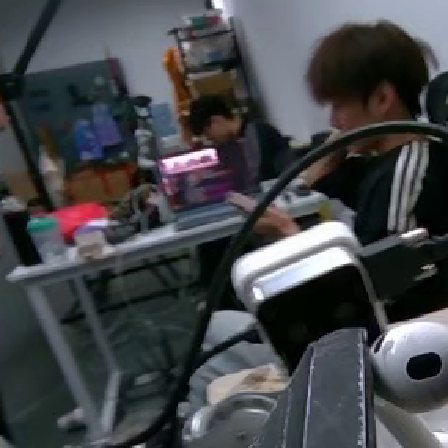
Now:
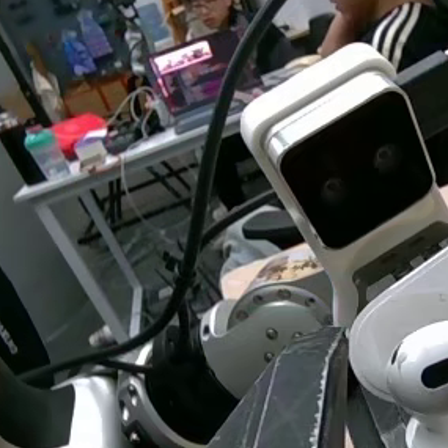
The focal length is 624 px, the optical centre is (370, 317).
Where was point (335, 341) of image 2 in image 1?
on the gripper
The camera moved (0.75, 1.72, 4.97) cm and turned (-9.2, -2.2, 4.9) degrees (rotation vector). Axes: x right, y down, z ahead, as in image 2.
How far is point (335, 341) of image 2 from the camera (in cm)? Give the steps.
Match in image 1: it moves with the camera, so can't triangulate
Depth ≈ 8.4 cm
